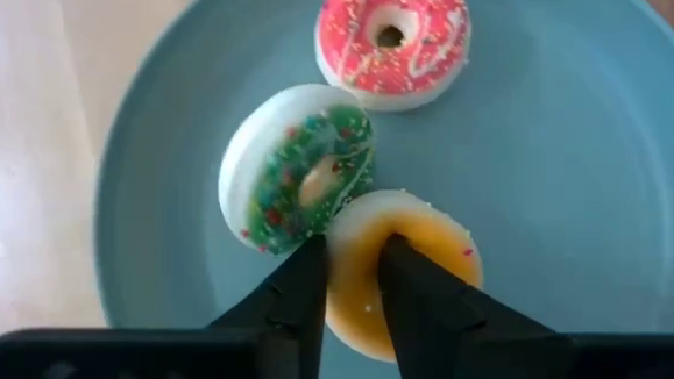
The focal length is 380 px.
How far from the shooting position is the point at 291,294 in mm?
69

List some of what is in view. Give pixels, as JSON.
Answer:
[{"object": "tiny yellow-iced toy ring donut", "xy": [357, 278]}]

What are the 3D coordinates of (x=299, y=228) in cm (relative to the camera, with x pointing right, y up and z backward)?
(-1.0, -1.0, -10.1)

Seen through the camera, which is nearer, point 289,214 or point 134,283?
point 289,214

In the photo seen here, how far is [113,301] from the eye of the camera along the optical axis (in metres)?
0.117

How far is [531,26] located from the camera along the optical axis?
120 millimetres

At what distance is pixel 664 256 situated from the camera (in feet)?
0.358

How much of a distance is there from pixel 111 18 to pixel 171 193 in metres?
0.078

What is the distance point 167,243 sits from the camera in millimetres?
125

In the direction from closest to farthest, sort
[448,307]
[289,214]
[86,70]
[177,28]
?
[448,307]
[289,214]
[177,28]
[86,70]

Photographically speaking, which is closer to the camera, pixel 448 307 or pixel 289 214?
pixel 448 307

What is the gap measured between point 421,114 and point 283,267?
0.072 metres

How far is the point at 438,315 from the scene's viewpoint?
67mm

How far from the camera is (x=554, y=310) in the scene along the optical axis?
11.5 cm

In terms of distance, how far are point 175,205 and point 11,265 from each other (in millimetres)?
72

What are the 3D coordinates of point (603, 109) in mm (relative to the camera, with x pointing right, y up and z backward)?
(82, 25, -118)

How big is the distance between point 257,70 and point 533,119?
9.2 centimetres

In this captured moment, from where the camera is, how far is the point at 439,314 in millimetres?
66
